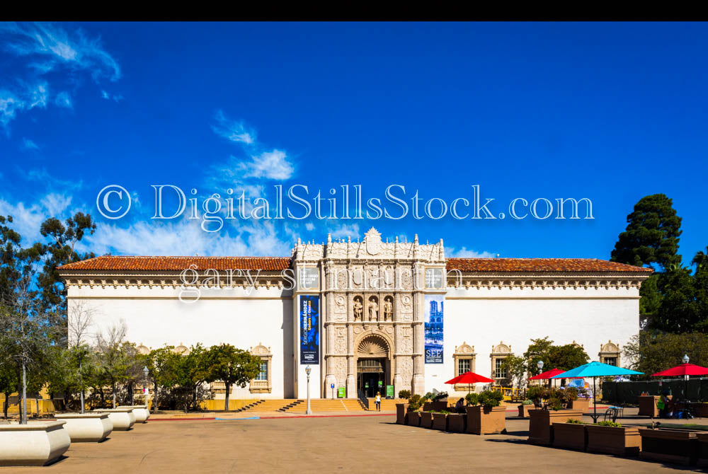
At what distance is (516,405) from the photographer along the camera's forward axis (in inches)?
2041

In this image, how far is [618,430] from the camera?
18.4 m

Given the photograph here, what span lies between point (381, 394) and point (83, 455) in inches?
1541

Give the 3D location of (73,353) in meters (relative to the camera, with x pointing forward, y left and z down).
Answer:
(40.69, 15.07, 6.27)

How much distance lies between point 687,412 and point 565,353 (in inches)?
954

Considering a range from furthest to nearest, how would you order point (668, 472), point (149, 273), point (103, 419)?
point (149, 273) → point (103, 419) → point (668, 472)

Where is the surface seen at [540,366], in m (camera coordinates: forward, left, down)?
(39.31, -9.70, 6.75)

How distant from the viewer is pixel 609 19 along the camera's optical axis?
412 cm

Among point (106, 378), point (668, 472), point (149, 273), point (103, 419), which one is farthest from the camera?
point (149, 273)

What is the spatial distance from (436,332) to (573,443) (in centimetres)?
3800

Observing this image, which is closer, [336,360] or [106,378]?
[106,378]

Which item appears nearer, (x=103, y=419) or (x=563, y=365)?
(x=103, y=419)

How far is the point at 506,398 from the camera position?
184ft

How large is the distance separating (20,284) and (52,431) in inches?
702

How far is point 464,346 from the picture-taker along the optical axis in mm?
58812

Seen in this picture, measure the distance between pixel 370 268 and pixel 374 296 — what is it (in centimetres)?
214

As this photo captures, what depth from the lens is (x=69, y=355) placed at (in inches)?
1543

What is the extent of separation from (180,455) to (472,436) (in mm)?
10404

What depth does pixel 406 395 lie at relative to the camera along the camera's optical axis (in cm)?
4809

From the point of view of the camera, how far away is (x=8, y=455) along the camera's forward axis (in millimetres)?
16906

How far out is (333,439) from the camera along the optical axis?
25.7 metres

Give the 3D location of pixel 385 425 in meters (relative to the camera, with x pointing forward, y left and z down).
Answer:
(34.00, -1.42, 8.48)

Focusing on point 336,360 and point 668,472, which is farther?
point 336,360
